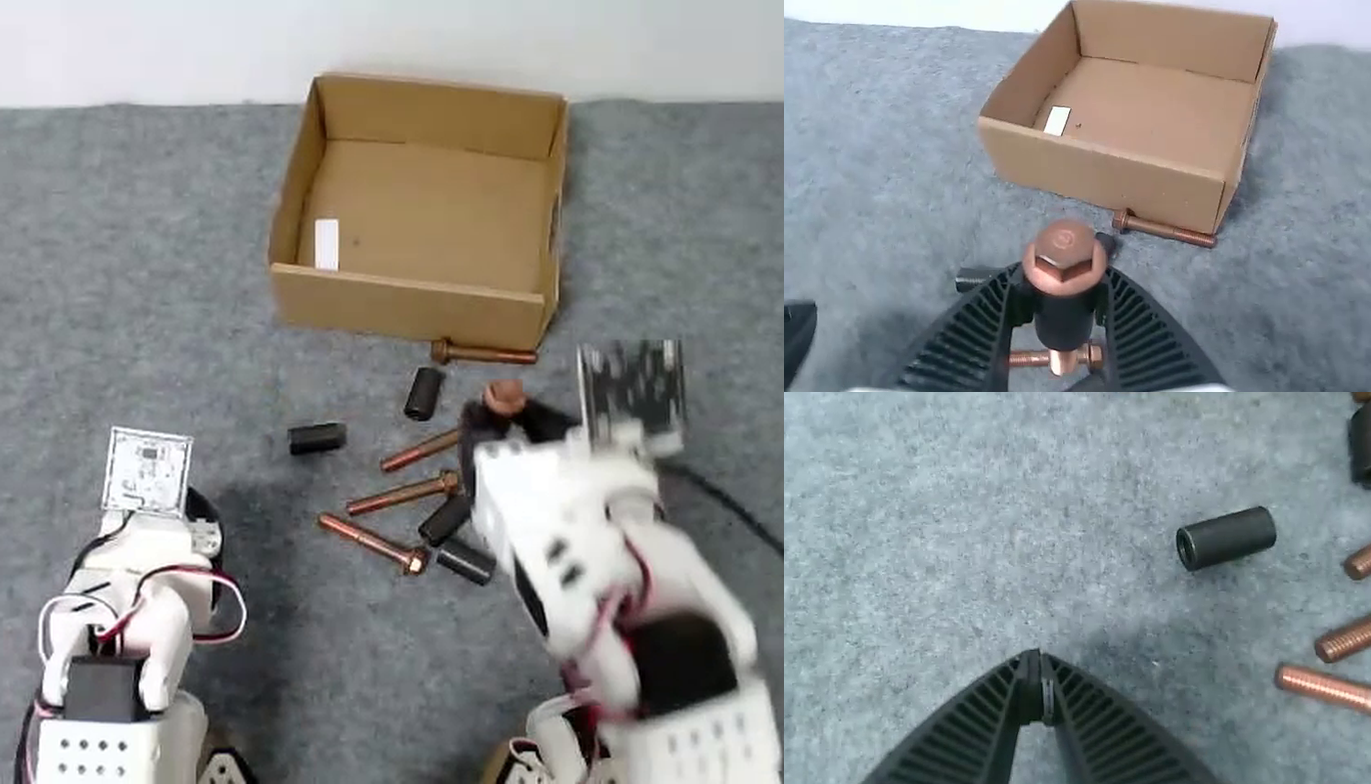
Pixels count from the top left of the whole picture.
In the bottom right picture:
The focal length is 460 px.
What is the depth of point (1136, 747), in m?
0.088
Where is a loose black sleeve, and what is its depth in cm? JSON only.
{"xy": [1227, 539], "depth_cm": 17.5}
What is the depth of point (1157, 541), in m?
0.194
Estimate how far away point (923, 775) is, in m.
0.081
